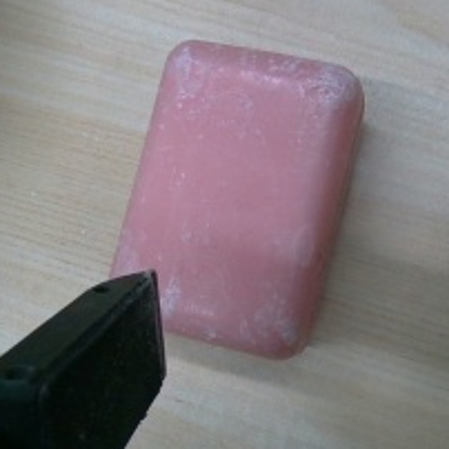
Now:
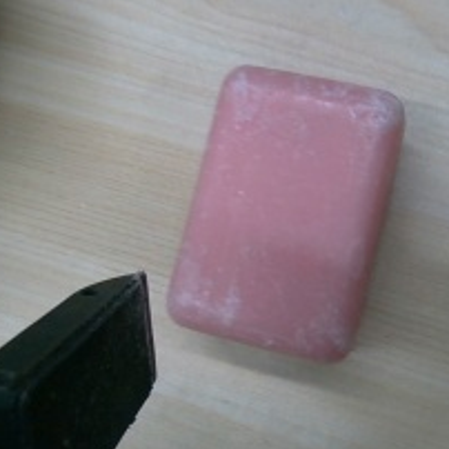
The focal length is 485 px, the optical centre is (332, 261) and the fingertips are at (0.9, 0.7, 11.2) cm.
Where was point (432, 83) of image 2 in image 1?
[397, 61]
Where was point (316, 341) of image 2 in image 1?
[261, 334]
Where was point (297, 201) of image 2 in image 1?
[242, 184]
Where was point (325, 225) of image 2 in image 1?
[271, 209]
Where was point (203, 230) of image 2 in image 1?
[143, 215]
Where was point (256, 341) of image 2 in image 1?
[199, 334]
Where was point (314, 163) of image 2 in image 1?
[260, 143]
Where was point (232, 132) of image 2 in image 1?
[174, 110]
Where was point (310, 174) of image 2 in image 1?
[255, 155]
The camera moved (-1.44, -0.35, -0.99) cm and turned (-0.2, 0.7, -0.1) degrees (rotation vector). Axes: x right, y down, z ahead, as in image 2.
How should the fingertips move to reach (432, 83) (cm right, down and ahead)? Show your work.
Match in image 1: (397, 61)
Lens distortion: small
Without the rotation = (397, 61) rotated by (0.2, -0.7, 0.1) degrees = (391, 59)
Disparity in x = 391 - 432 = -41 px
Pixels from centre = 391 - 332 = 59 px
Depth = (focal length * move right - pixels from centre * move ahead) / disparity = (485 * (-1.44) - 59 * (-0.99)) / (-41) = (-698.4 - (-58.41)) / (-41) = -639.99 / (-41) = 15.6 cm
Right of the camera = (x - centre x) * depth / focal length = (432 - 332) * 15.6 / 485 = 3.2 cm
Down from the camera = (y - centre y) * depth / focal length = (83 - 261) * 15.6 / 485 = -5.7 cm
Offset = (right, down, depth) - fingertips = (3.2, -5.7, 15.6) - (0.9, 0.7, 11.2) = (2.3, -6.4, 4.4) cm
If I closed now, would that point be between the fingertips? no
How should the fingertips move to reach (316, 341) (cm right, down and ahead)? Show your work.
Match in image 1: (261, 334)
Lens distortion: small
Without the rotation = (261, 334) rotated by (0.2, -0.7, 0.1) degrees = (255, 332)
Disparity in x = 255 - 316 = -61 px
Pixels from centre = 255 - 332 = -77 px
Depth = (focal length * move right - pixels from centre * move ahead) / disparity = (485 * (-1.44) - (-77) * (-0.99)) / (-61) = (-698.4 - 76.23) / (-61) = -774.63 / (-61) = 12.7 cm
Right of the camera = (x - centre x) * depth / focal length = (316 - 332) * 12.7 / 485 = -0.4 cm
Down from the camera = (y - centre y) * depth / focal length = (341 - 261) * 12.7 / 485 = 2.1 cm
Offset = (right, down, depth) - fingertips = (-0.4, 2.1, 12.7) - (0.9, 0.7, 11.2) = (-1.3, 1.4, 1.5) cm
If I closed now, would that point be between the fingertips? no
